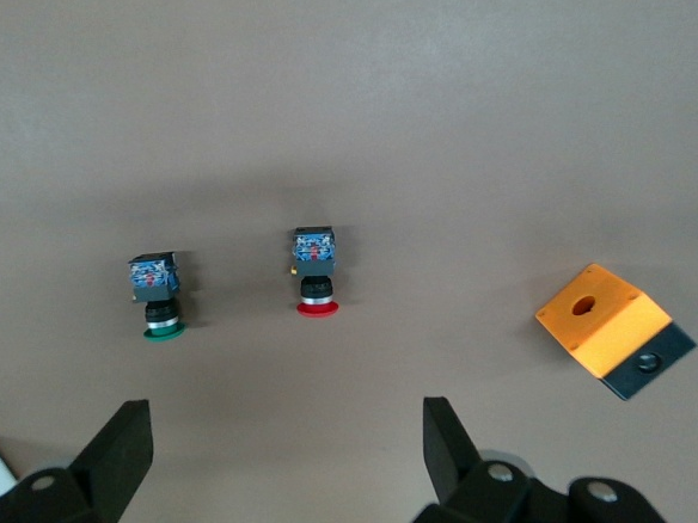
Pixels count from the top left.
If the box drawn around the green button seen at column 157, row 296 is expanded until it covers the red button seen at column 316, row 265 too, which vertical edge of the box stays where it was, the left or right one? left
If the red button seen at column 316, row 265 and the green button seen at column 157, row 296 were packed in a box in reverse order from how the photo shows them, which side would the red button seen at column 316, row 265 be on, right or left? left
